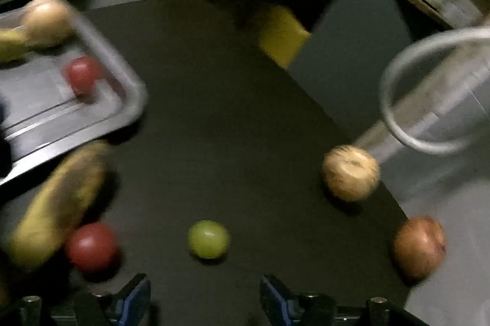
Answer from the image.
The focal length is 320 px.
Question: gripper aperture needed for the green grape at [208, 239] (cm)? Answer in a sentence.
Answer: The real-world width of the green grape at [208, 239] is close to 2.8 centimetres.

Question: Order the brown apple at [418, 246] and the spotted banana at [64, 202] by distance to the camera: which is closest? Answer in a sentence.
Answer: Of the brown apple at [418, 246] and the spotted banana at [64, 202], nearest the camera position is the spotted banana.

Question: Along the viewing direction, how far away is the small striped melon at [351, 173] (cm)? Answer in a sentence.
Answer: From where the picture was taken, the small striped melon at [351, 173] is about 26.0 centimetres away.

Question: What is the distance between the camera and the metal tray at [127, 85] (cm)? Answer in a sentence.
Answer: The estimated depth of the metal tray at [127, 85] from the camera is 24.1 centimetres.

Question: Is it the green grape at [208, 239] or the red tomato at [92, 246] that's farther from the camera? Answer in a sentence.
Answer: Checking the green grape at [208, 239] against the red tomato at [92, 246], the farther from the camera turns out to be the green grape.

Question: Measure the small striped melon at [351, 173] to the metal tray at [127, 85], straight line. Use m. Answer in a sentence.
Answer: The direct distance between the small striped melon at [351, 173] and the metal tray at [127, 85] works out to 0.208 metres.

